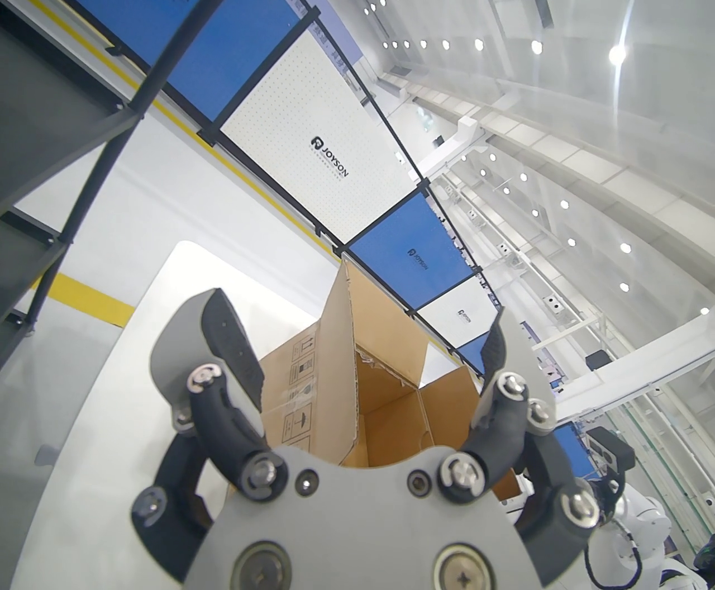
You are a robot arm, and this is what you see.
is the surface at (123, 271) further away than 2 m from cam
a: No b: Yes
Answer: a
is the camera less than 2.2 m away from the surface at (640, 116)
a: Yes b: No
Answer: b
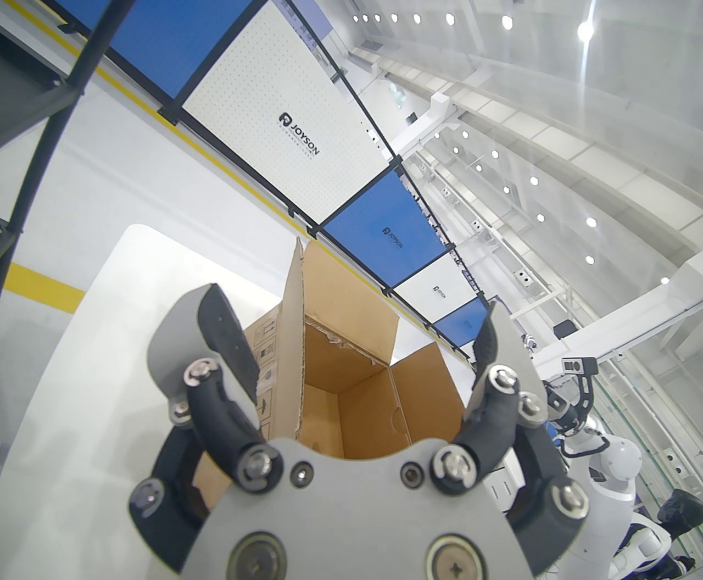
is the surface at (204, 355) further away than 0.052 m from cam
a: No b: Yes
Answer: b
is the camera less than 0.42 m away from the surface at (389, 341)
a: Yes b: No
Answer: b
